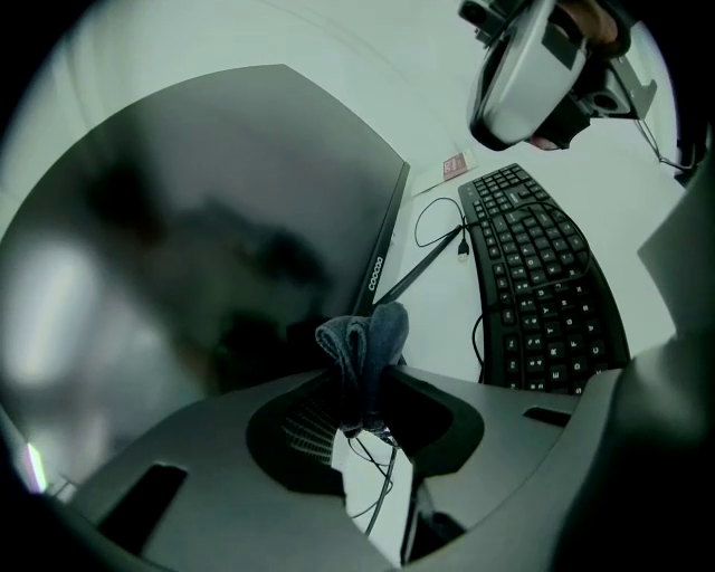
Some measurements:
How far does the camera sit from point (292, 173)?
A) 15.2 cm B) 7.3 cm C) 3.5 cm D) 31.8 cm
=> A
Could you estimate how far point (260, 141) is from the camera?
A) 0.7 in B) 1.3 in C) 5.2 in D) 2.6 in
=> C
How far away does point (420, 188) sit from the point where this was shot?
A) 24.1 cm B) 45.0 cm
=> B
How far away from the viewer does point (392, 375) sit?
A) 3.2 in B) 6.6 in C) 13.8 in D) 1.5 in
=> A
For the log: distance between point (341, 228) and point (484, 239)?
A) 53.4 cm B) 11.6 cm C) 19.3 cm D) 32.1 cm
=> C
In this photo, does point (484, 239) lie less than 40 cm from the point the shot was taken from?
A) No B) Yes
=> B
